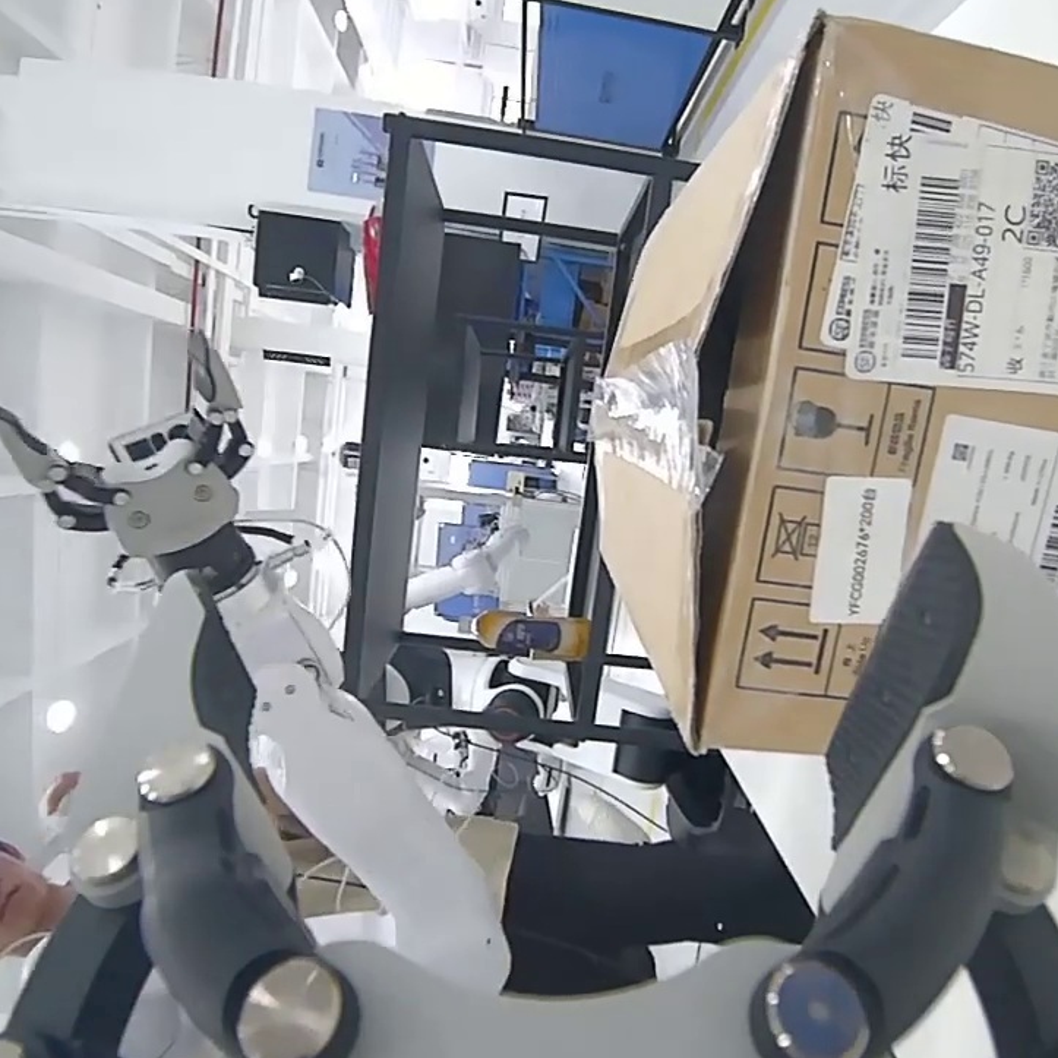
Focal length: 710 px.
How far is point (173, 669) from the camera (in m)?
0.091
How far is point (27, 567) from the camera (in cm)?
411.9
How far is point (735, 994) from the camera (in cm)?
6.0
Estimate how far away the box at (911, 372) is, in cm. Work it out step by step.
Actual span ~ 23.8 cm
Endpoints: (815, 751), (993, 52)
Span in pixels = sqrt((993 - 815)**2 + (751 - 52)**2) = 721 px
Distance = focal length * actual span / span in pixels = 710 * 23.8 / 721 = 23.4 cm
